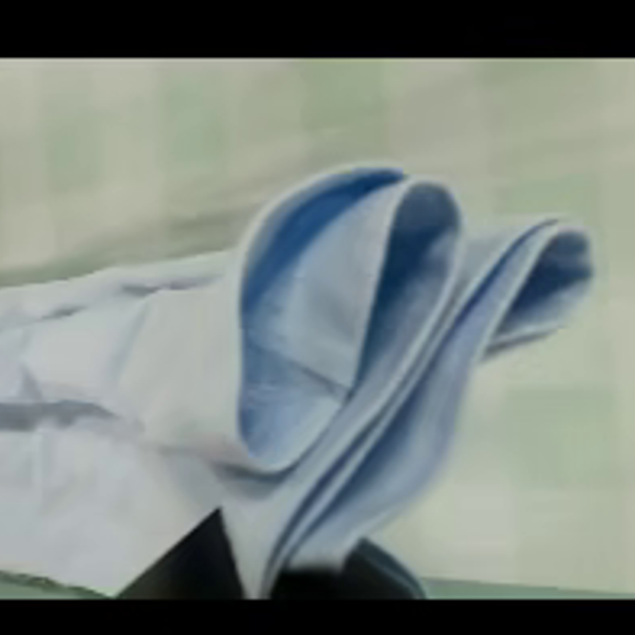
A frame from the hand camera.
(1) Taking depth into account, what's the distance between the surface at 575,398 and the surface at 539,388?
Solution: 1.3 cm.
(2) Which is further into the scene, the surface at 398,552 or the surface at 30,275?
Solution: The surface at 30,275.
(3) Estimate the distance between the camera and the surface at 546,388.
Solution: 28.4 cm.
(4) How much distance lies between the surface at 633,439 and the surface at 546,388, point to point?
Solution: 3.4 cm.
(5) What is the distance between the camera and the surface at 539,388?
Solution: 28.5 cm.
(6) What is the Euclidean distance between the surface at 478,156 and the surface at 398,552?
Solution: 16.2 cm.
(7) What's the distance to the surface at 633,439 from the camera position?
Solution: 27.0 cm.
(8) In this picture, how far from the camera is the surface at 478,156?
Solution: 29.8 cm.
